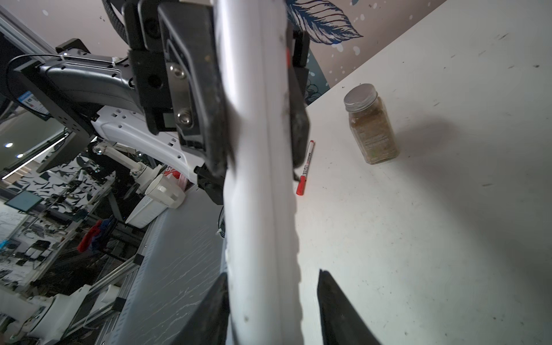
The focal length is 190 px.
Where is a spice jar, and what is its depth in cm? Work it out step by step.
Location: (371, 128)
Edges: (357, 85), (382, 162)
Span in the image = √((382 − 357)² + (162 − 85)²) = 81 px
Real span ≈ 12.0 cm
Distance = focal length × real span / span in the image = 190 × 12.0 / 81 = 28.1 cm
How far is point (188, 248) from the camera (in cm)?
51.0
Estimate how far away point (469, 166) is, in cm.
24.1
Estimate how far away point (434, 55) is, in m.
0.394
